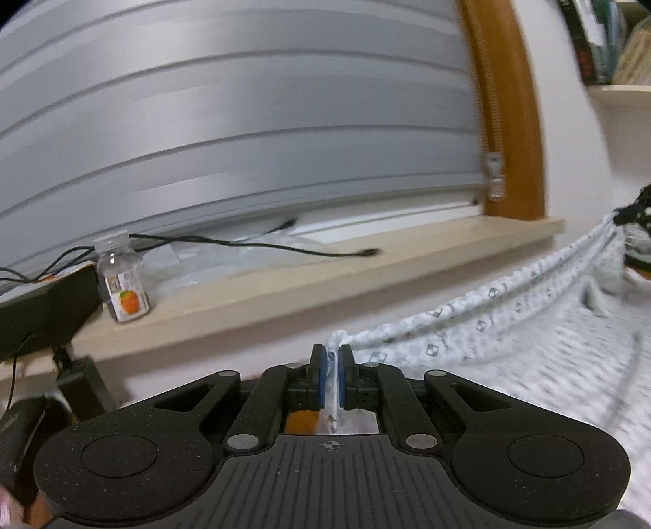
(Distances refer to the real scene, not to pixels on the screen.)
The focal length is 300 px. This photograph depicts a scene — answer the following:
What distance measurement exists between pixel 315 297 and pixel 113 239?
0.21m

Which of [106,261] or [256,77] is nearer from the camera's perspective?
[106,261]

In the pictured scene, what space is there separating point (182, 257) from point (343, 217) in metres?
0.23

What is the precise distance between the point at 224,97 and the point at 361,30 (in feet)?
0.78

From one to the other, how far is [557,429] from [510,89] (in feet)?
1.89

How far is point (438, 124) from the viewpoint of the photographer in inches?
17.45

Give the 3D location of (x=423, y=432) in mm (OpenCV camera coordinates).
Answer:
(22, 37, 64)

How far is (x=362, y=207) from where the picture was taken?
448mm

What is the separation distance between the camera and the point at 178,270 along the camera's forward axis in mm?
330

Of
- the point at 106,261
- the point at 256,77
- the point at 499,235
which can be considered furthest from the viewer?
the point at 499,235

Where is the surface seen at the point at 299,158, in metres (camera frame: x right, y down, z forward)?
(-0.042, -0.154, 0.378)

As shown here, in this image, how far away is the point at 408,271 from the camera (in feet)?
1.12

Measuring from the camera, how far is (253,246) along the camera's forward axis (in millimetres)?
357

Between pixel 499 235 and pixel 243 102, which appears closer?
pixel 243 102

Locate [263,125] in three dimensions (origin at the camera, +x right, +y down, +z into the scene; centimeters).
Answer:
(-8.6, -19.3, 34.9)

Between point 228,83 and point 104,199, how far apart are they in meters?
0.21

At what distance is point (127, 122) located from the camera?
0.28 meters

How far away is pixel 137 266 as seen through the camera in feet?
0.84

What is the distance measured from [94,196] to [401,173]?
43.5 cm

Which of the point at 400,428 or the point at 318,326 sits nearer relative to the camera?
the point at 400,428

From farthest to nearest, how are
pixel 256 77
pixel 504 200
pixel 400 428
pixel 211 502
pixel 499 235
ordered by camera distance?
pixel 504 200 → pixel 499 235 → pixel 256 77 → pixel 400 428 → pixel 211 502

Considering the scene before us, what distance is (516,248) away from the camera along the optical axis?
18.91 inches

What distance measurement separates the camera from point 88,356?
0.735ft
